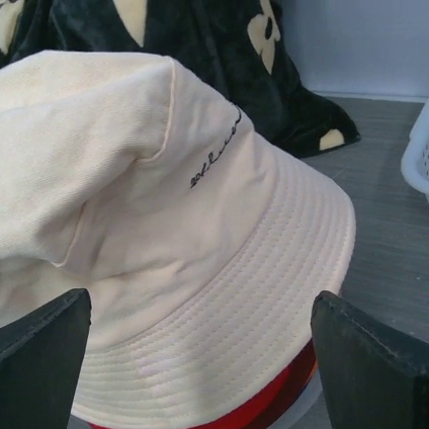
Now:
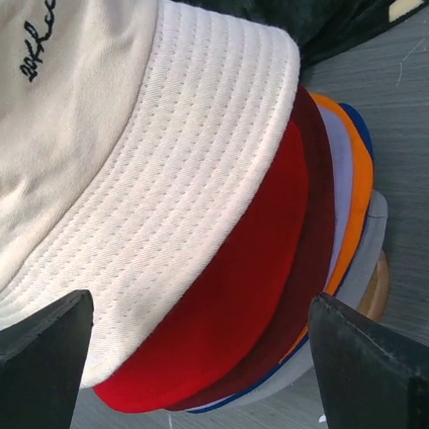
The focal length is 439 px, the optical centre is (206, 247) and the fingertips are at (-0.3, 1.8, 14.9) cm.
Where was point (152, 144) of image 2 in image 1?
[268, 249]
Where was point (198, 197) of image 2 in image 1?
[298, 293]
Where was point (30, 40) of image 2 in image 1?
[207, 164]
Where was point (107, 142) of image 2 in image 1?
[238, 243]
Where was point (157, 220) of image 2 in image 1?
[268, 305]
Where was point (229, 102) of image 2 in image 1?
[319, 230]
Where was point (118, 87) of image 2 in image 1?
[252, 206]
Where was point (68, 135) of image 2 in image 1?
[213, 233]
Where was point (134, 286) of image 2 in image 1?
[241, 356]
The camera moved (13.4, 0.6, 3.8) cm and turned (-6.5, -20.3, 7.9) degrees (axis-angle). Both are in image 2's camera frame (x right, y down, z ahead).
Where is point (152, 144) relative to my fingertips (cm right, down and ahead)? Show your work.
Match in image 1: (268, 249)
Lens distortion: small
With the camera's turn undone = (268, 249) rotated by (6.5, 20.3, -7.9) degrees = (439, 174)
Parallax in x = 439 - 152 = 287 px
Pixels from centre = 439 - 206 = 233 px
Depth = (focal length * move right - pixels from centre * move ahead) / parallax = (439 * 13.4 - 233 * 3.8) / 287 = (5882.6 - 885.4) / 287 = 4997.2 / 287 = 17.4 cm
Right of the camera = (x - centre x) * depth / focal length = (152 - 206) * 17.4 / 439 = -2.1 cm
Down from the camera = (y - centre y) * depth / focal length = (144 - 247) * 17.4 / 439 = -4.1 cm
From the fingertips = (right, down, depth) - fingertips = (-2.1, -4.1, 17.4) - (-0.3, 1.8, 14.9) = (-1.8, -5.9, 2.5) cm
Between the fingers? no
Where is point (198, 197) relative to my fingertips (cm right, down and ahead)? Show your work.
Match in image 1: (298, 293)
Lens distortion: small
With the camera's turn undone = (298, 293) rotated by (6.5, 20.3, -7.9) degrees = (484, 219)
Parallax in x = 484 - 198 = 286 px
Pixels from centre = 484 - 206 = 278 px
Depth = (focal length * move right - pixels from centre * move ahead) / parallax = (439 * 13.4 - 278 * 3.8) / 286 = (5882.6 - 1056.4) / 286 = 4826.2 / 286 = 16.9 cm
Right of the camera = (x - centre x) * depth / focal length = (198 - 206) * 16.9 / 439 = -0.3 cm
Down from the camera = (y - centre y) * depth / focal length = (197 - 247) * 16.9 / 439 = -1.9 cm
From the fingertips = (right, down, depth) - fingertips = (-0.3, -1.9, 16.9) - (-0.3, 1.8, 14.9) = (0.0, -3.7, 2.0) cm
Between the fingers? no
